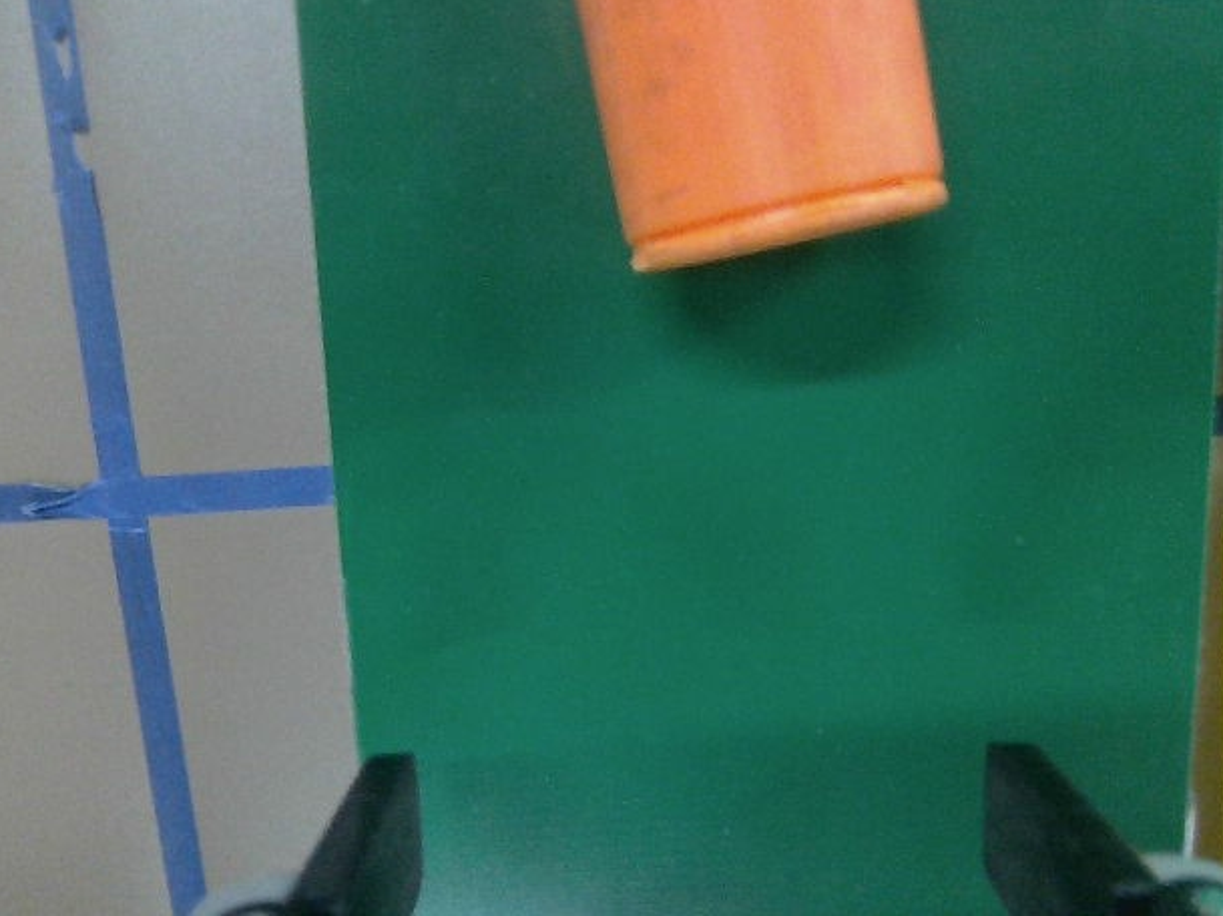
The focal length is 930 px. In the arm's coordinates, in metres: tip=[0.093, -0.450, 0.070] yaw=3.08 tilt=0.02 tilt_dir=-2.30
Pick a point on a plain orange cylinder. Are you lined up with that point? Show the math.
Plain orange cylinder: pixel (764, 81)
Going straight down, the gripper lands at: (692, 757)
Offset right in the image ≈ 0.008 m
Offset up in the image ≈ 0.107 m
Image right, in the arm's axes = (cos(yaw), sin(yaw)) = (cos(3.08), sin(3.08)) = (-0.998, 0.062)
Image up, in the arm's axes = (-sin(yaw), cos(yaw)) = (-0.062, -0.998)
Move = offset right × image right + offset up × image up = 0.008 × (-0.998, 0.062) + 0.107 × (-0.062, -0.998) = (-0.015, -0.106) m
New position = tip + move = (0.093, -0.450) + (-0.015, -0.106) = (0.078, -0.556) m
Length of the move = √((-0.015)² + (-0.106)²) = 0.107 m
Lined up (within 0.02 m)? 0.107 ≥ 0.02, so no
